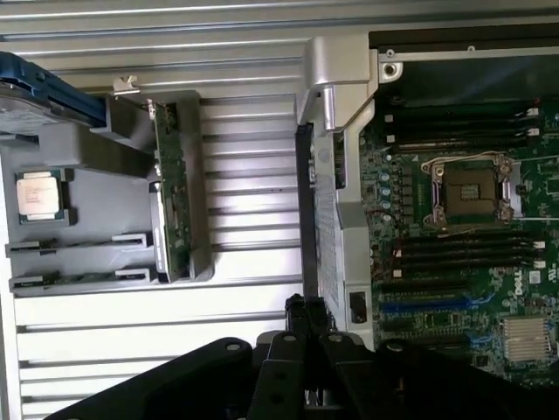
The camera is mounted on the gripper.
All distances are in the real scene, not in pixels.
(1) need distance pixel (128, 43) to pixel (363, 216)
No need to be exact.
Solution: 33 centimetres
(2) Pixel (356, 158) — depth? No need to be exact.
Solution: 23 centimetres
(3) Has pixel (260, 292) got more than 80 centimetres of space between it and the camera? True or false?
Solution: false
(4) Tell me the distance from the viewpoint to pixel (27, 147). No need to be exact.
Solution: 36 centimetres
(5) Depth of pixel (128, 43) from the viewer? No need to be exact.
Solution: 37 centimetres
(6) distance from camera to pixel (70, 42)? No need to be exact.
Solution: 37 centimetres
